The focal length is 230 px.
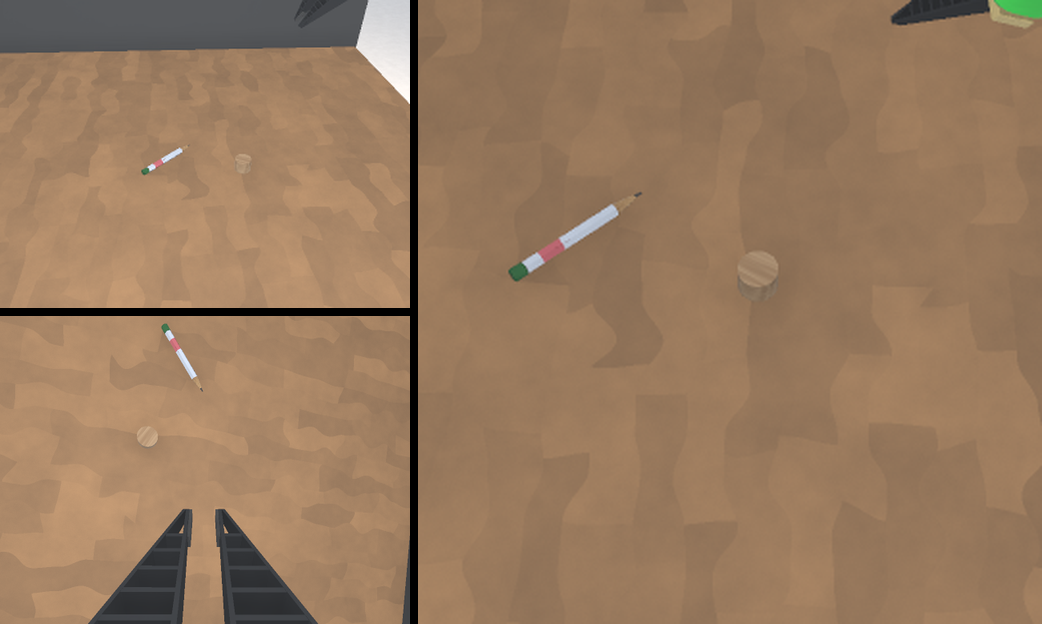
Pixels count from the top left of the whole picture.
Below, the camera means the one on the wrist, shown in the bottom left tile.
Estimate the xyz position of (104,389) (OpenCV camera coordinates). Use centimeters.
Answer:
(-14.6, -11.7, 33.8)

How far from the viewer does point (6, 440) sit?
0.31 metres

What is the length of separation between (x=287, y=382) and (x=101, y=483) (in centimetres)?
34.9

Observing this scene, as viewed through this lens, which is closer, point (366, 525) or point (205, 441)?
point (205, 441)

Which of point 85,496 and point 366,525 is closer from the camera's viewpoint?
point 85,496

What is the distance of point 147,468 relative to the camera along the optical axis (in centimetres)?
34.7

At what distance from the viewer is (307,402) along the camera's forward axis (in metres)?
0.42

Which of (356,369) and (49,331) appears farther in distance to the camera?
(356,369)

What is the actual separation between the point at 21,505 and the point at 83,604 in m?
0.16

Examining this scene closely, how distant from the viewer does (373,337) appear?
45.9 centimetres

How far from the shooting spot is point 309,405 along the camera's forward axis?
0.42m

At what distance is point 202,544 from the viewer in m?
0.36

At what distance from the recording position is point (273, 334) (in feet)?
1.33

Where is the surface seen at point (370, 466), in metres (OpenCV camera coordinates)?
(0.315, -0.007, 0.444)

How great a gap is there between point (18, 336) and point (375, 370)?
1.980 ft

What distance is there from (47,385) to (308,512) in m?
0.45

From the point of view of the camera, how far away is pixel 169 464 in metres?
0.35
